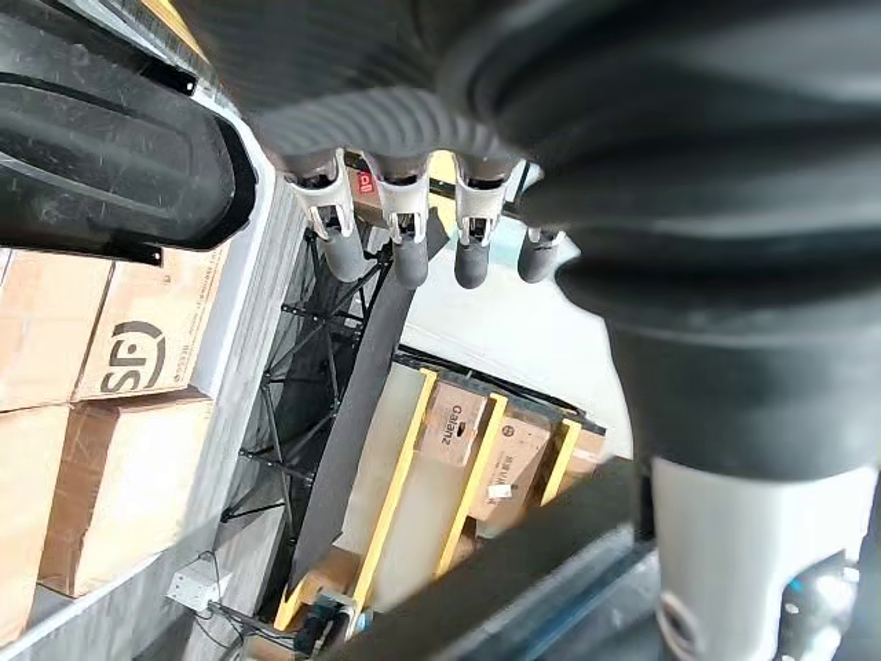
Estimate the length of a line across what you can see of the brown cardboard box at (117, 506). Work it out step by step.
Real size ≈ 22.6 cm
Edge pixels: (97, 587), (145, 396)
Size in pixels = sqrt((145 - 97)^2 + (587 - 396)^2) = 197 px
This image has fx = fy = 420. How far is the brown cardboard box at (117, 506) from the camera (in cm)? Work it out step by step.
Distance = focal length * real size / size in pixels = 420 * 22.6 / 197 = 48.2 cm
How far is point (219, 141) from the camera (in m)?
0.402
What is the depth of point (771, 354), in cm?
5.0
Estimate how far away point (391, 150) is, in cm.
9.1
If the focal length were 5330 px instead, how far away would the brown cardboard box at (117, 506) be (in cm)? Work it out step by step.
Distance = focal length * real size / size in pixels = 5330 * 22.6 / 197 = 611.5 cm
